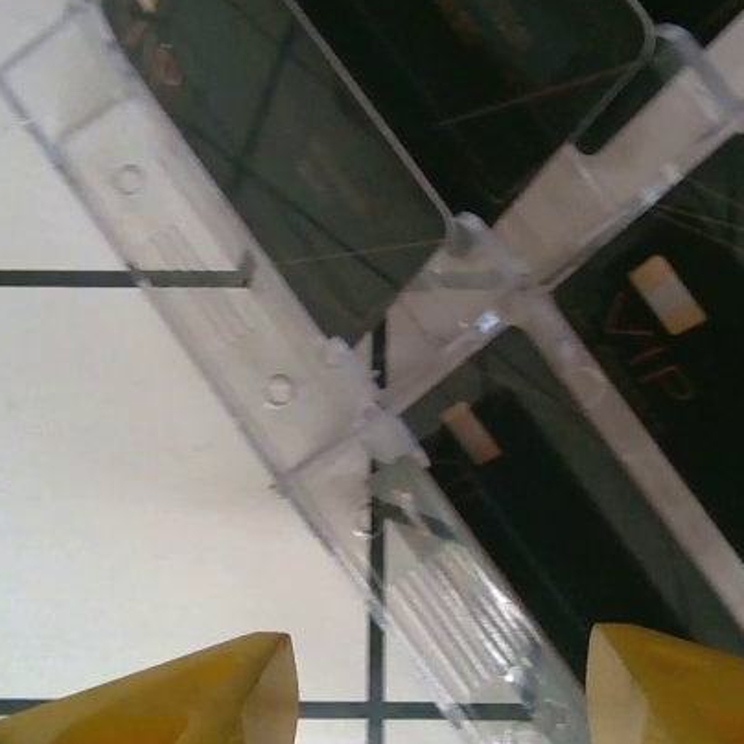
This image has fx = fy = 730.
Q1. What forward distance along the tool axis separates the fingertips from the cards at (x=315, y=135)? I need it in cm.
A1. 5.4

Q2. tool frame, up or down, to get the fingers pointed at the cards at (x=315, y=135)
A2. up

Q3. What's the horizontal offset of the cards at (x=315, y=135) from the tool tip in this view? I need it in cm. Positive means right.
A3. -1.9

